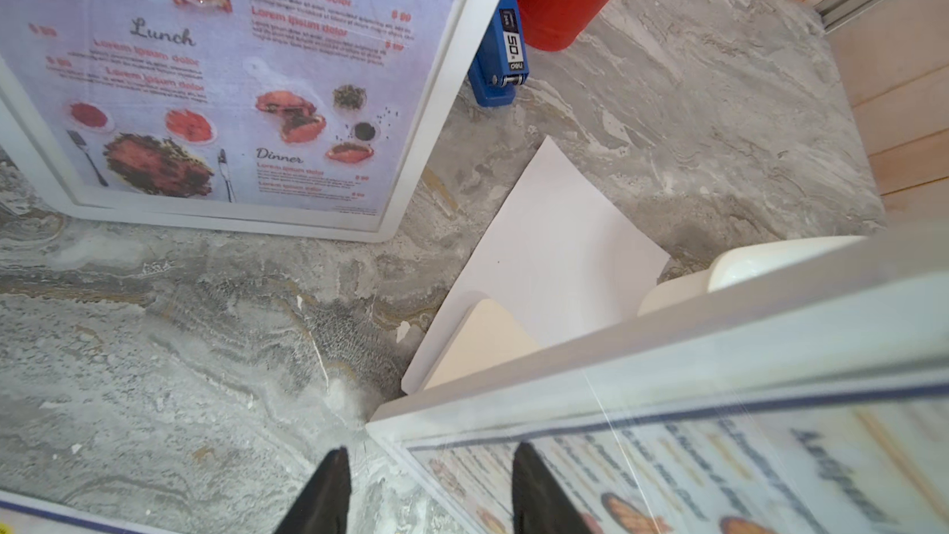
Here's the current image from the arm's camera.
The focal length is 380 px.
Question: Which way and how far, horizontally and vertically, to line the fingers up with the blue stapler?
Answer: Right 1.8 in; up 2.8 in

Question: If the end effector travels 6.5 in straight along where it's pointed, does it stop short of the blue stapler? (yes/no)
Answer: Yes

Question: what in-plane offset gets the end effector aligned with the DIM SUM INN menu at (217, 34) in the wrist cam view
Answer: Left 2.6 in; up 3.5 in

